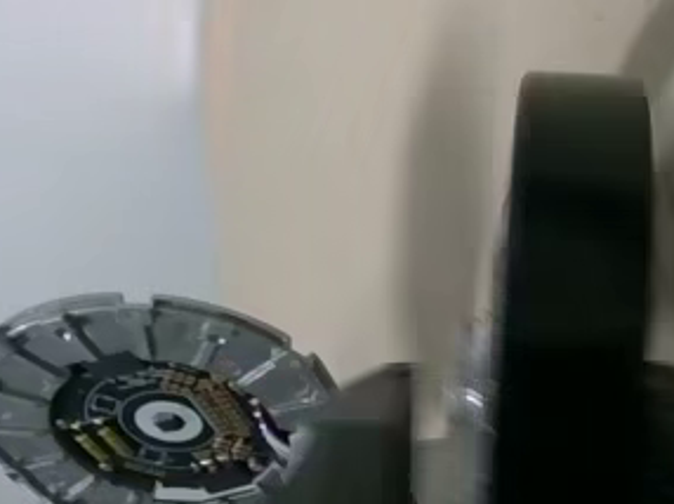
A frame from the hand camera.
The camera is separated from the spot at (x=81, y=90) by 81.3 cm.
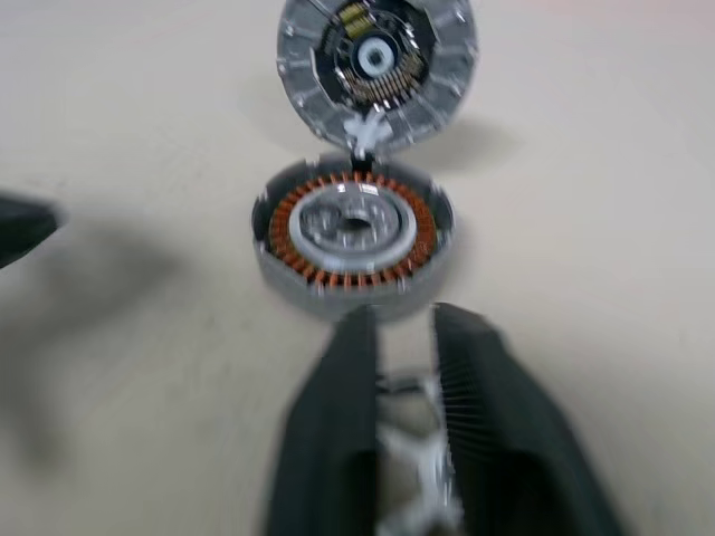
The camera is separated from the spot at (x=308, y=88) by 21.6 cm.
